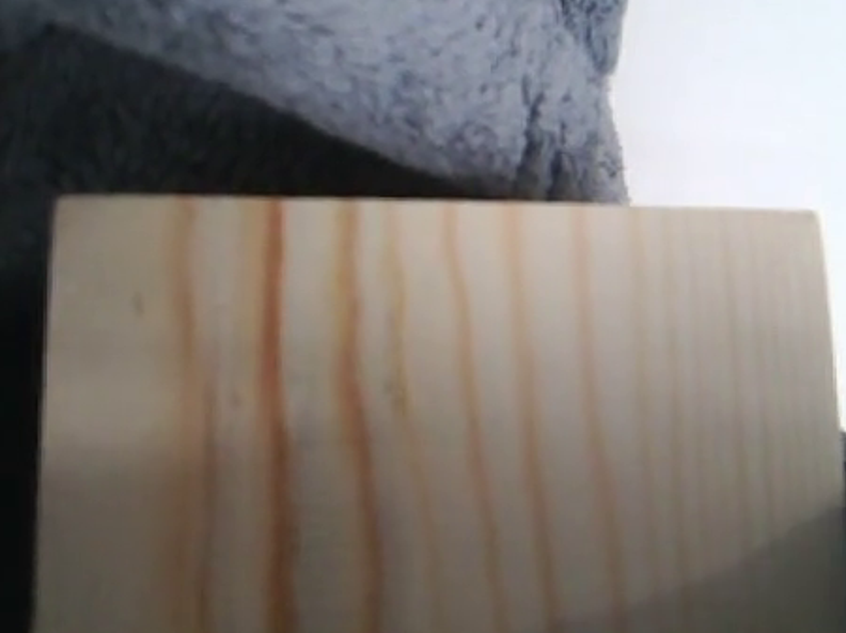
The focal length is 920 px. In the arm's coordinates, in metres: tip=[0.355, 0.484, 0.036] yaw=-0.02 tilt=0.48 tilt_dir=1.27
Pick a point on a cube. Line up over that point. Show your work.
Cube: at (438, 466)
Spot straight below the gripper: (420, 518)
Offset right in the picture ≈ -0.004 m
Offset up in the picture ≈ 0.011 m
Picture right, in the arm's axes = (cos(yaw), sin(yaw)) = (cos(-0.02), sin(-0.02)) = (1.000, -0.020)
Picture up, in the arm's axes = (-sin(yaw), cos(yaw)) = (0.020, 1.000)
Move = offset right * picture right + offset up * picture up = -0.004 * (1.000, -0.020) + 0.011 * (0.020, 1.000) = (-0.004, 0.011) m
Target = tip + move = (0.355, 0.484) + (-0.004, 0.011) = (0.351, 0.495) m
Distance to move = sqrt((-0.004)^2 + 0.011^2) = 0.012 m
Already lined up (within 0.02 m)? 0.012 < 0.02, so yes
